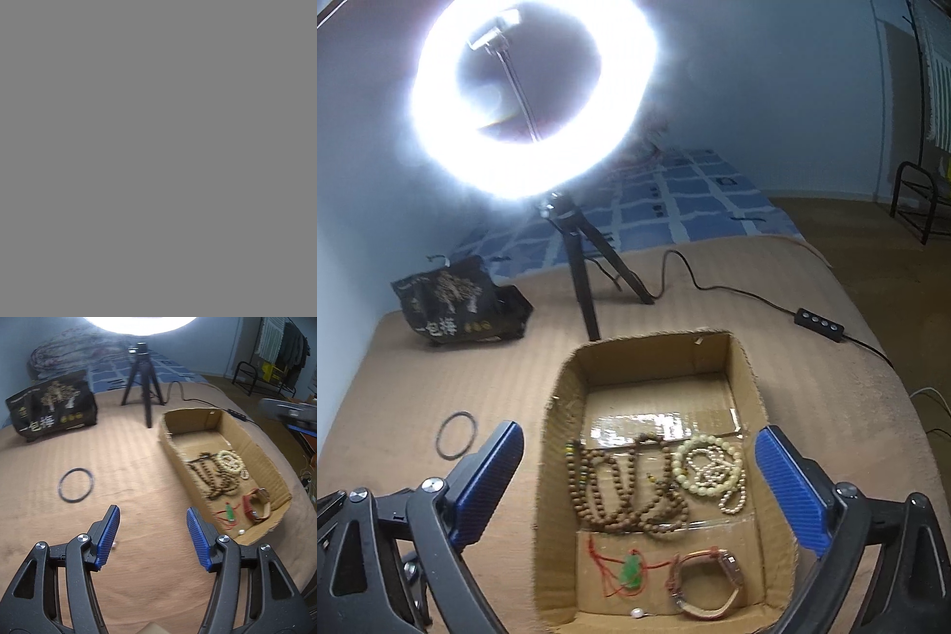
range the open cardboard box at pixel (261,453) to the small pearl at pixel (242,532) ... 159 mm.
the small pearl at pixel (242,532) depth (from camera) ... 209 mm.
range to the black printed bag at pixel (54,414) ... 270 mm.
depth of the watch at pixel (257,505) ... 240 mm.
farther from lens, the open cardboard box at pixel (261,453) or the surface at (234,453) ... The surface at (234,453).
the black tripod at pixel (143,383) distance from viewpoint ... 292 mm.
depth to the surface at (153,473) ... 270 mm.
